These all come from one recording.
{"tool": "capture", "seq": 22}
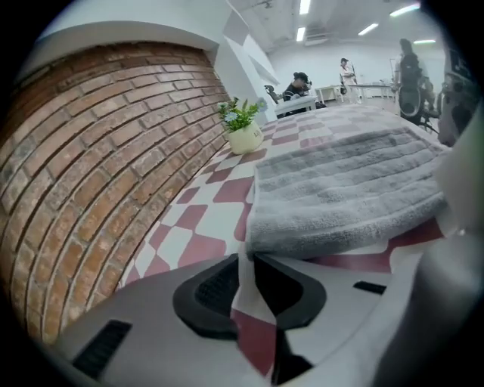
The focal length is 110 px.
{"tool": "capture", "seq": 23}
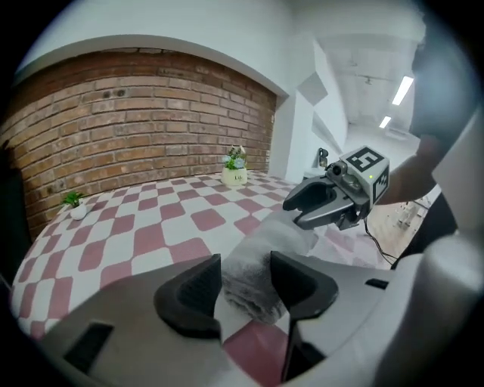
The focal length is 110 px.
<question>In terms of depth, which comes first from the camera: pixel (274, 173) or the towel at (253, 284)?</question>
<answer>towel at (253, 284)</answer>
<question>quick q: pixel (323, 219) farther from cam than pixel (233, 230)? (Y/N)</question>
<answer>N</answer>
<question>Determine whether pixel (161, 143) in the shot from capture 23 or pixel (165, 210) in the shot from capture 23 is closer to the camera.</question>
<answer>pixel (165, 210) in the shot from capture 23</answer>
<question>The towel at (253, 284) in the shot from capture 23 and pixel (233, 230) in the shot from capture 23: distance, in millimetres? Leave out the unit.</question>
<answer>159</answer>
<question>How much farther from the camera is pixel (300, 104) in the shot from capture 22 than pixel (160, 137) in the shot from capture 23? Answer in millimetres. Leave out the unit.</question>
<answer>510</answer>
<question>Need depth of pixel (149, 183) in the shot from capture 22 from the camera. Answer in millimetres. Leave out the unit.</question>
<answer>299</answer>
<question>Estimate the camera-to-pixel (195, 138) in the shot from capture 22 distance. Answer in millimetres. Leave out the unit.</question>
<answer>460</answer>
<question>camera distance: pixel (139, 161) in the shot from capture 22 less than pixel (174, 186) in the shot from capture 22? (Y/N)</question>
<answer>Y</answer>
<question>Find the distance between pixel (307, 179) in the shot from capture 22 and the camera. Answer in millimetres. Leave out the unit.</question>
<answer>149</answer>
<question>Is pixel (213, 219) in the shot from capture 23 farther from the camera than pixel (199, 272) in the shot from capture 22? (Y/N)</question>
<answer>Y</answer>
